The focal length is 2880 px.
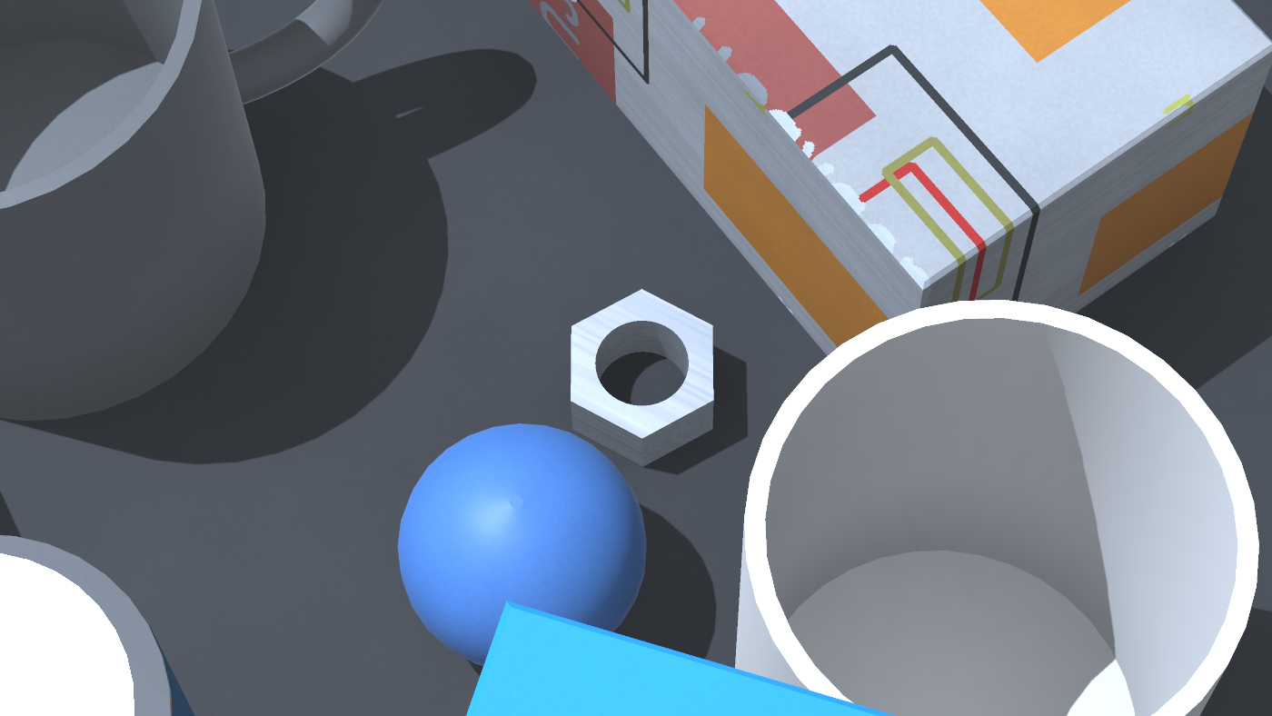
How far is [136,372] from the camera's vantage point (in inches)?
20.65

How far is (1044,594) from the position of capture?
1.673ft

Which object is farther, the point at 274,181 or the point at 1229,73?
the point at 274,181

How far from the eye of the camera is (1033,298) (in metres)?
0.512

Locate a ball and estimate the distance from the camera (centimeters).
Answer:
[520, 535], 47.5 centimeters

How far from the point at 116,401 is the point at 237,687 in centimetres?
6.0

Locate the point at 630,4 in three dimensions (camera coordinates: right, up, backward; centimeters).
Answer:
(-0.1, 6.3, -51.4)

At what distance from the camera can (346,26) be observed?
53.3 cm

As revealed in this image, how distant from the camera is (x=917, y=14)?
490mm

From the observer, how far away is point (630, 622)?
513mm

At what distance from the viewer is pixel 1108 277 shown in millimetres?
532

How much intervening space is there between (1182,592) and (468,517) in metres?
0.117

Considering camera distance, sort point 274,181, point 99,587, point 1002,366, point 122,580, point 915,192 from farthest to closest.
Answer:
1. point 274,181
2. point 122,580
3. point 915,192
4. point 1002,366
5. point 99,587

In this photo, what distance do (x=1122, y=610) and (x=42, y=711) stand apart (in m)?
0.200

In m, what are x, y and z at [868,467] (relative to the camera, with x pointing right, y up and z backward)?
(0.038, -0.018, -0.469)

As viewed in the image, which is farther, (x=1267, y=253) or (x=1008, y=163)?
(x=1267, y=253)

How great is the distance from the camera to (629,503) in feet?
1.604

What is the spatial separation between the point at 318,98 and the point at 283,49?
2.5 centimetres
